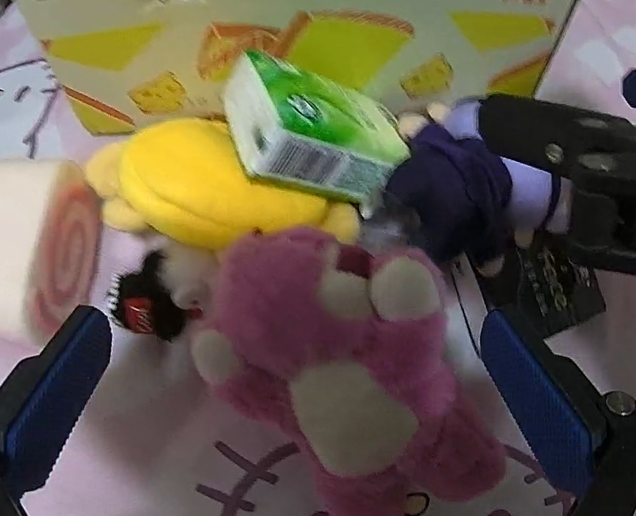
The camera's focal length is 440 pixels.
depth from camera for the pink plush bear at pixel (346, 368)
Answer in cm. 12.2 cm.
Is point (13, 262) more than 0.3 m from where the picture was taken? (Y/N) N.
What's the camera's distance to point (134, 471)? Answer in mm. 155 mm.
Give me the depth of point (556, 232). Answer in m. 0.178 m.
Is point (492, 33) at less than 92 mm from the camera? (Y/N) N.
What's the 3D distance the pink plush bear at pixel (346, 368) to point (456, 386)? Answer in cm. 4.2 cm.
